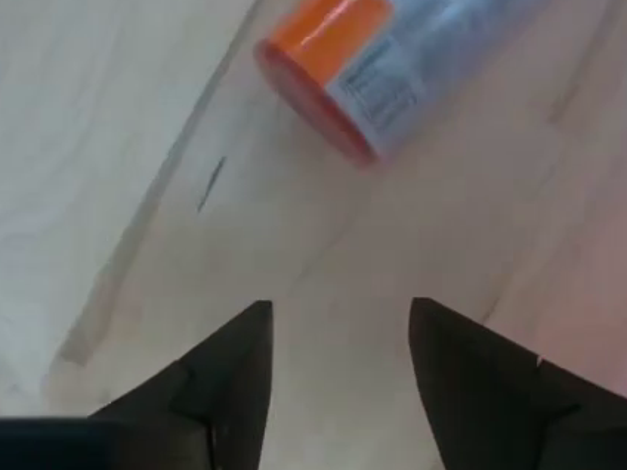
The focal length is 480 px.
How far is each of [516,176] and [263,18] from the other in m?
0.075

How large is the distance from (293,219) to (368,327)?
3.5 cm

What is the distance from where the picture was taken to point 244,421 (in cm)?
7.4

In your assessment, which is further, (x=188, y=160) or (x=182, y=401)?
(x=188, y=160)

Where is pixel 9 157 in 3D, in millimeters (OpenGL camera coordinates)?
(-78, 20, -120)

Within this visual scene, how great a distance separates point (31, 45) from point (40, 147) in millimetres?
25

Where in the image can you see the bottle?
(419, 40)

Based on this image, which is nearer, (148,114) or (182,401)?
(182,401)

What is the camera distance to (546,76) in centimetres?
12.1

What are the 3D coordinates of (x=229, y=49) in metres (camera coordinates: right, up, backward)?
(-0.021, 0.046, -0.118)

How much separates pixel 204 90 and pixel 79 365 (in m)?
0.080

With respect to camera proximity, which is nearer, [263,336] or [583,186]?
[263,336]

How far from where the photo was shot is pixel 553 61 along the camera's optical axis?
12.0 centimetres

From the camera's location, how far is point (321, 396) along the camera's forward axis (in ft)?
0.424

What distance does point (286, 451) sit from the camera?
0.131 metres

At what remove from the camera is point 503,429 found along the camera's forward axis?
67 millimetres

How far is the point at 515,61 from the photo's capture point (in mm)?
120

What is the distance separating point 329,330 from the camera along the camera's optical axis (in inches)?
5.00
